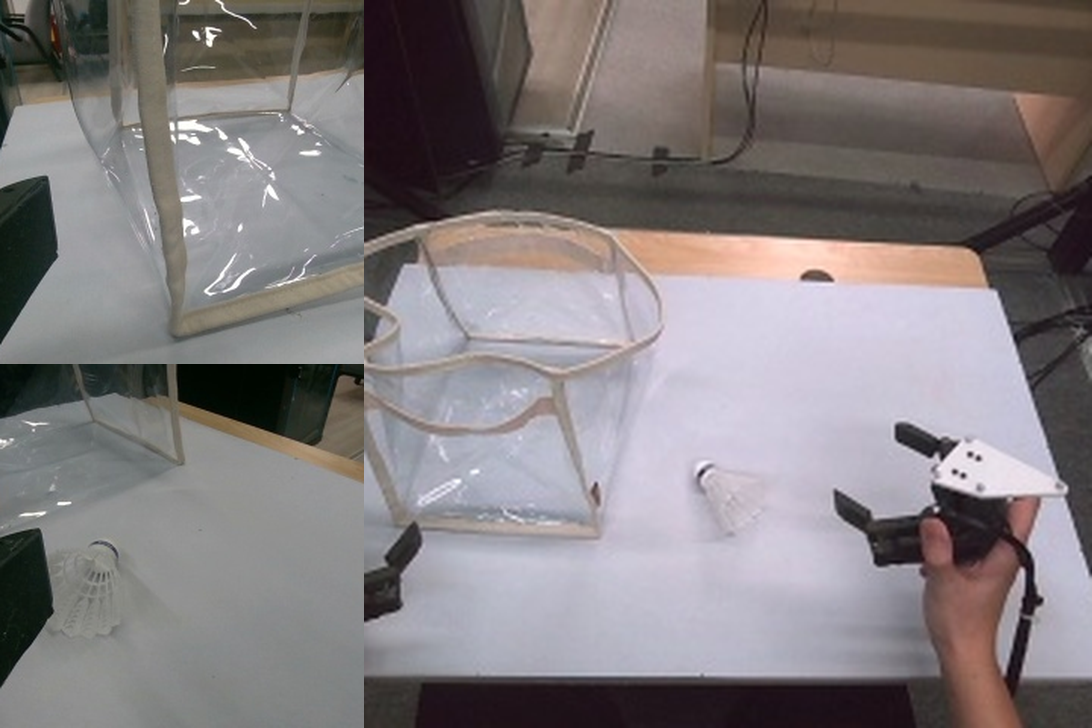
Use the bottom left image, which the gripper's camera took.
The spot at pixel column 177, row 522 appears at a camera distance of 32.2 centimeters.
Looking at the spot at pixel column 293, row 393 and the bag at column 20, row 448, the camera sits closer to the bag at column 20, row 448.
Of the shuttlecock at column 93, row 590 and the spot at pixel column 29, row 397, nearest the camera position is the shuttlecock at column 93, row 590.
